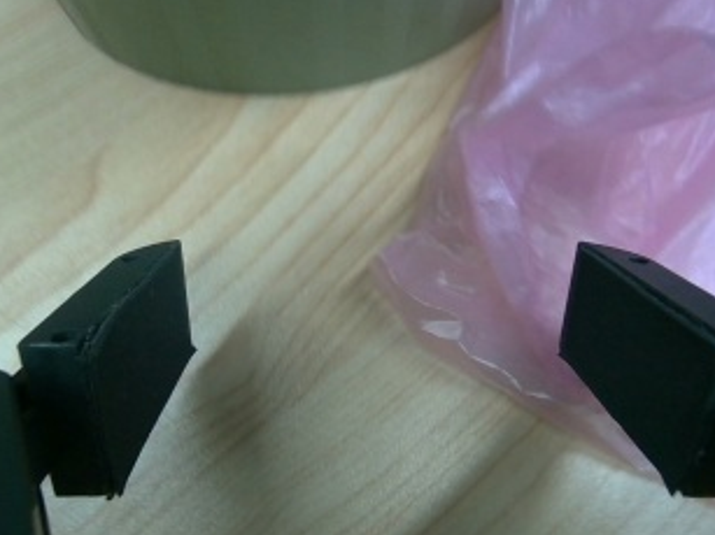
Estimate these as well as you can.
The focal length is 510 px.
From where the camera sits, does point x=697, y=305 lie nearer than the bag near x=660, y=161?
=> Yes
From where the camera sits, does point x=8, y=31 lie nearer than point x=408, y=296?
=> No
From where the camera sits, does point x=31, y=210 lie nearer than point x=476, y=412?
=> No
